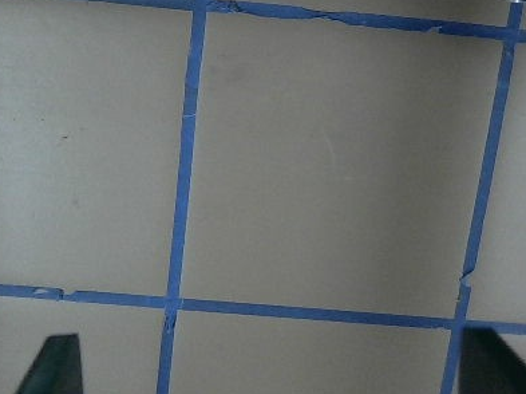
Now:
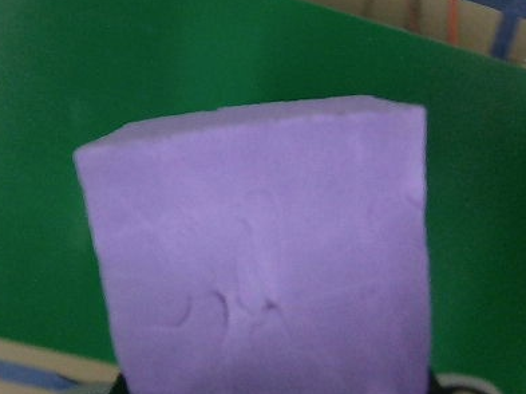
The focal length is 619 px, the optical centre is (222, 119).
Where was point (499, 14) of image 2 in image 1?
out of view
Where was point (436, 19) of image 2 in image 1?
out of view
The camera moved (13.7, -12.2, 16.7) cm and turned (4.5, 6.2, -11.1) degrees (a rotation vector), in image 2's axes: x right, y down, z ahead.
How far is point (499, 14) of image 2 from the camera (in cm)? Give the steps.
Same point in image 1: out of view, so can't triangulate
Depth ~ 30.6 cm
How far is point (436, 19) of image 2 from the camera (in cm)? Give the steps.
Same point in image 1: out of view, so can't triangulate
Depth ~ 30.4 cm
